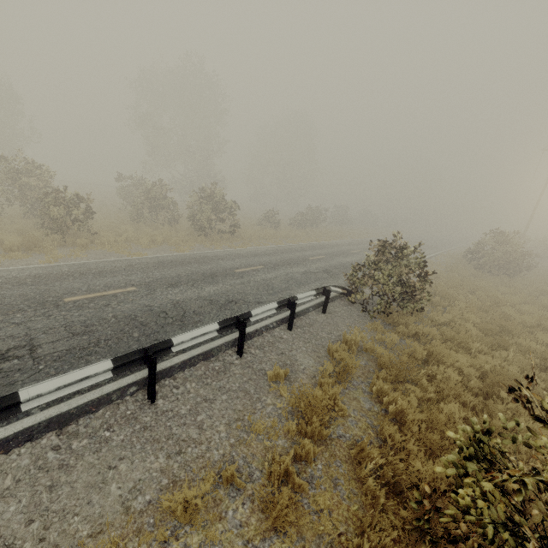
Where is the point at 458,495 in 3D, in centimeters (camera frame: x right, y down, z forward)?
(186, 223, 276)

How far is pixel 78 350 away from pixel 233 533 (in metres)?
4.15

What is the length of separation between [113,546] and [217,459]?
1.36 m

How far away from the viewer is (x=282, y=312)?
27.3 feet

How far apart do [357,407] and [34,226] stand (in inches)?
638

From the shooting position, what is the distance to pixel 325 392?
16.1 feet

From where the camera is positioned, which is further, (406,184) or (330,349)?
(406,184)

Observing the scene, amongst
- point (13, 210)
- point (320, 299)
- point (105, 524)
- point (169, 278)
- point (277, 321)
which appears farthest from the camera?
point (13, 210)

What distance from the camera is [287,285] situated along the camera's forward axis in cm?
1068

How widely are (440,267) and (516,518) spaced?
69.0 ft

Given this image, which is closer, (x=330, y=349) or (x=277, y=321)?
(x=330, y=349)

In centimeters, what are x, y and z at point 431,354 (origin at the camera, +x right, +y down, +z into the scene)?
(423, 214, 733)

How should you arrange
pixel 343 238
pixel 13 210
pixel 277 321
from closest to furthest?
pixel 277 321 < pixel 13 210 < pixel 343 238

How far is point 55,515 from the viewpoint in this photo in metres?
2.91

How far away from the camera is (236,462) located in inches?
139

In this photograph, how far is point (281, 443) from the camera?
4.14m

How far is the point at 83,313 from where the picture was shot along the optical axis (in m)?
6.38

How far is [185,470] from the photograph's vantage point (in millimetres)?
3551

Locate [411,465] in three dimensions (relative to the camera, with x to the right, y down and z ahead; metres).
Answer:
(1.90, 2.65, 3.79)

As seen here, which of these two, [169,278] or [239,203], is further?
[239,203]

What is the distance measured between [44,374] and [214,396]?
278 cm

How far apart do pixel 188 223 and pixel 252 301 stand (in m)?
15.9
